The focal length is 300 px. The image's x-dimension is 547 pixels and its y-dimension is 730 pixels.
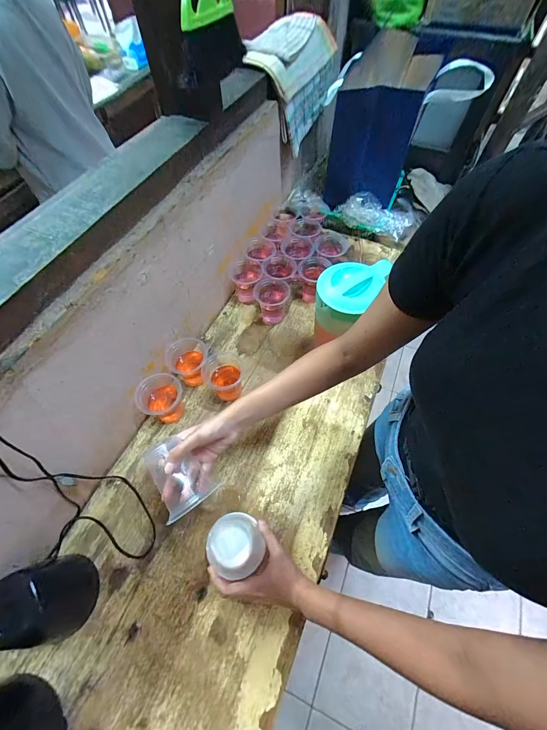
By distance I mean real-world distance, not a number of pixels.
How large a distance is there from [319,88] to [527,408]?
40.25 inches

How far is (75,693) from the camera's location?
44.9 centimetres

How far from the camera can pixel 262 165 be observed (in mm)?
735

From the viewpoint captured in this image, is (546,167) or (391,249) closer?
(546,167)

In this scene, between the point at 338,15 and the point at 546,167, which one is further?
the point at 338,15

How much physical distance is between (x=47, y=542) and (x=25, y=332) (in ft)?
1.243

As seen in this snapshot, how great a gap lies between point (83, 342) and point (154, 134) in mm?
391

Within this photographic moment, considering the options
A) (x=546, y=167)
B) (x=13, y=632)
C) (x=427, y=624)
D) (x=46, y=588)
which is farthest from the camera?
(x=46, y=588)

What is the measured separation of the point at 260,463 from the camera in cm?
61.1

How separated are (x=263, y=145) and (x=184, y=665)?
3.211ft

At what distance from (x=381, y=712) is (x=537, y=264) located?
1.388m

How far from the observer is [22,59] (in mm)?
779

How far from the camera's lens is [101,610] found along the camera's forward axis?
49.7cm

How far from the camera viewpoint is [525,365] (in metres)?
0.199

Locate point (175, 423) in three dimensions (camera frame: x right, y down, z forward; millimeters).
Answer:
(-213, 127, 658)

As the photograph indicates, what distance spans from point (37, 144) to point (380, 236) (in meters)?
1.064

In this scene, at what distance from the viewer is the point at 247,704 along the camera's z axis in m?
0.437

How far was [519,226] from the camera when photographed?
7.90 inches

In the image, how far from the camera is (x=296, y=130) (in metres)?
0.788

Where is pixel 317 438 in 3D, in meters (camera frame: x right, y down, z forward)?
(0.093, 0.153, 0.632)

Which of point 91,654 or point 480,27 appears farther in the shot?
point 480,27

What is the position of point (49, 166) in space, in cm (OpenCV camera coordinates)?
(-71.2, -63.2, 96.2)

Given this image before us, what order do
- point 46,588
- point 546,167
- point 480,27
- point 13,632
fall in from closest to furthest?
point 546,167
point 13,632
point 46,588
point 480,27
